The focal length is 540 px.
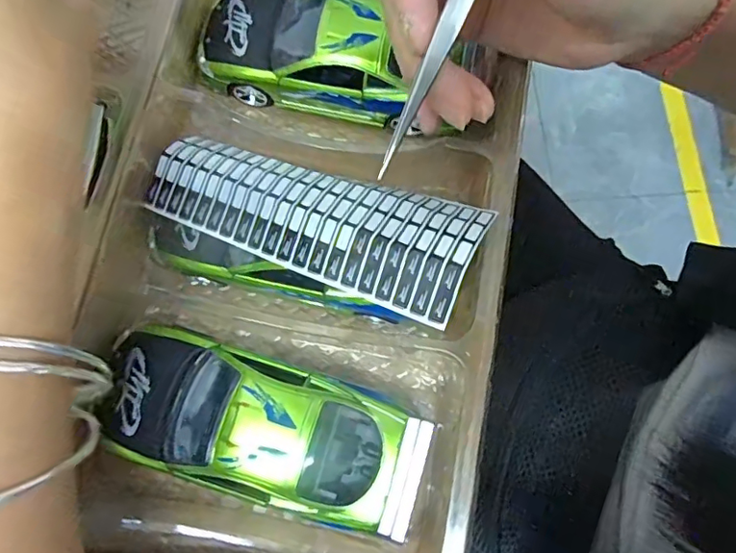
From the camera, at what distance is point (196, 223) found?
0.221 metres

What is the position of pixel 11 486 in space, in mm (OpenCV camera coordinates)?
(-84, 49, 128)

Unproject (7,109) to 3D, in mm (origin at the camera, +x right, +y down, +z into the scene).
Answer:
(-95, -44, 140)

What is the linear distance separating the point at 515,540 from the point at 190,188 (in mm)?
301

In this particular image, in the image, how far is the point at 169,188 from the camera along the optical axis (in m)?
0.226

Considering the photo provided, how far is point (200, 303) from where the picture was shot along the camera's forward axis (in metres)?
0.243

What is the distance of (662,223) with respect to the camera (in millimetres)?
1060

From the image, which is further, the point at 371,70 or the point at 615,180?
the point at 615,180

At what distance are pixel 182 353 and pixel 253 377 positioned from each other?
0.108ft

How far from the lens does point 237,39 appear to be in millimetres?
241

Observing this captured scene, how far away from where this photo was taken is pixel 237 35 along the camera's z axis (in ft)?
0.791

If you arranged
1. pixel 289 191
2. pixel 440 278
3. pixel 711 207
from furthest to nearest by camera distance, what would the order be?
pixel 711 207 > pixel 289 191 > pixel 440 278

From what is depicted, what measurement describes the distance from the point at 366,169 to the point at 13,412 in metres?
0.172

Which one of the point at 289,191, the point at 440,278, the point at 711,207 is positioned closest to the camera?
the point at 440,278

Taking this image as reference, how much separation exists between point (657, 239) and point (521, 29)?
988 mm

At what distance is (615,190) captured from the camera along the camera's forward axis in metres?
1.066

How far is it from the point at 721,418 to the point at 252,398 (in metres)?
0.291

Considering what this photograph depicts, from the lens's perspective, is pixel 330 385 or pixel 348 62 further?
pixel 348 62

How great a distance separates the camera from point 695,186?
1062mm

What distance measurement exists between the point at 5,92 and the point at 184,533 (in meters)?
0.158

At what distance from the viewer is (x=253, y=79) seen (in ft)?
0.787

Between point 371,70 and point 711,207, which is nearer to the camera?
point 371,70

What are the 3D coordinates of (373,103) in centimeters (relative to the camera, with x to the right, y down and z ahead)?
(0.3, -7.8, 24.0)
